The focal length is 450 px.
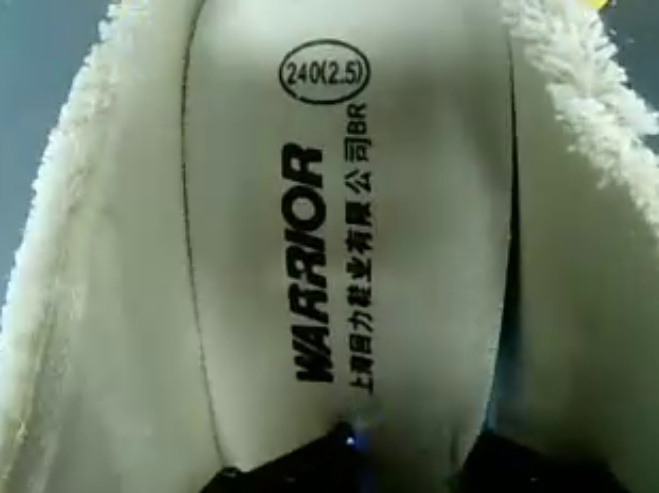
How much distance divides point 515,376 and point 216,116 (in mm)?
80

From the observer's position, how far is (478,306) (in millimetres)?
81

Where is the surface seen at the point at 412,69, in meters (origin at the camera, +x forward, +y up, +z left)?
(0.074, 0.031, -0.014)

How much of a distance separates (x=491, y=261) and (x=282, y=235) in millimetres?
40

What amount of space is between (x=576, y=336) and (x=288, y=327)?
2.21 inches

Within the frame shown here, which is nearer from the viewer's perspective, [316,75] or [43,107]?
[316,75]

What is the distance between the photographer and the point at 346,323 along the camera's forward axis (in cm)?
8.9

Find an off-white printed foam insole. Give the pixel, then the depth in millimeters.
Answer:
[355,182], 82 millimeters

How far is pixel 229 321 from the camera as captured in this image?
0.096m

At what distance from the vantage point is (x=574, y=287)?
0.064 m

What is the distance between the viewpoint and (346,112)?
0.259ft

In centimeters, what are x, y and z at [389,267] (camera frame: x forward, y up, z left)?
(8.4, -0.4, -1.1)

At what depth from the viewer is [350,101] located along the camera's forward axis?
78mm

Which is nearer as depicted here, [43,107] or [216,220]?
[216,220]

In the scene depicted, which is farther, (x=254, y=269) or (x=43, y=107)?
(x=43, y=107)

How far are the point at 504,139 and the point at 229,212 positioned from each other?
54mm

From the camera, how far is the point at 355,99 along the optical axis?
0.078 m

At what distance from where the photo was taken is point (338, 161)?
8.1 cm
